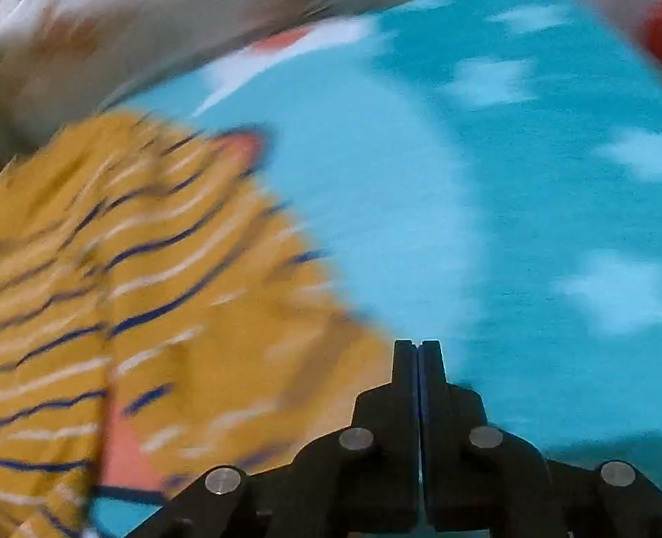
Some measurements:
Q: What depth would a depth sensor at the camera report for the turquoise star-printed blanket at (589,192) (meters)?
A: 0.191 meters.
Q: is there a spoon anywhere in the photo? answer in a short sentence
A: no, there's no spoon in view.
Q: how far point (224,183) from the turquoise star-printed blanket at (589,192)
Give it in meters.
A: 0.214 meters.
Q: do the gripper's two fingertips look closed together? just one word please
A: yes
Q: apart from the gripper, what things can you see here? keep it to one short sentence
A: there's a mustard striped garment, a turquoise fabric with pale stars, a blurry greyish-white thing at the top left and a bit of something red at the top right.
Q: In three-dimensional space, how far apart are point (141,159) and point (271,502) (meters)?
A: 0.271 meters.
